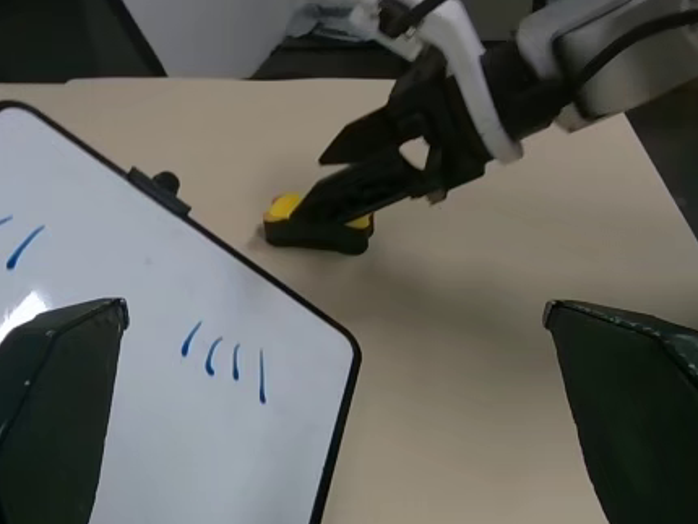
- What distance separates the drawings at column 226, row 359 from the spot at column 25, row 365? Give it in centimetres. Number only.
= 19.8
- Where along the depth axis is the drawings at column 226, row 359, counting from the camera? Give it in centimetres. Number only.
= 26.1
- From the camera, how far is the spot at column 625, row 344? Give it in centimetres. Number only.
= 8.4
- Which has the larger distance to the camera, the spot at column 239, row 214 or the spot at column 189, row 341?
= spot at column 239, row 214
- Checking: how far is the spot at column 239, row 214 from the spot at column 625, row 344? Give it in centimetres. Number only.
= 37.7
- depth of the spot at column 25, row 365
Give it in centimetres. Number only.
= 6.6
